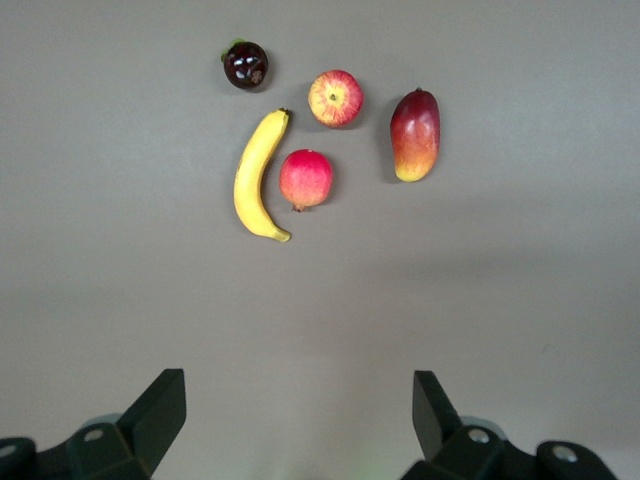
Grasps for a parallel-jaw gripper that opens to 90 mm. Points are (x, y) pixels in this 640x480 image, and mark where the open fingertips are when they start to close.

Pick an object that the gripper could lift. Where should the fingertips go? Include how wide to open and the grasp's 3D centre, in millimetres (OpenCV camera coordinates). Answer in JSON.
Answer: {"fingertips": [[303, 102], [368, 101]], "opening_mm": 90, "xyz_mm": [17, -195, 530]}

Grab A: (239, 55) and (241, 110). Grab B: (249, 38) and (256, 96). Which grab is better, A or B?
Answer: B

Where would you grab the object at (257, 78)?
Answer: [[227, 89], [269, 47]]

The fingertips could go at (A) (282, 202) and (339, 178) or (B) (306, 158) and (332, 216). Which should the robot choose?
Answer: A

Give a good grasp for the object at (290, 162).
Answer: [[294, 147], [316, 208]]

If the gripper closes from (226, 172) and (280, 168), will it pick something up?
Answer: No

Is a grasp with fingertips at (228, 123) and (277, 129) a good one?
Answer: No

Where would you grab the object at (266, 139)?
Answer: [[232, 176], [271, 176]]

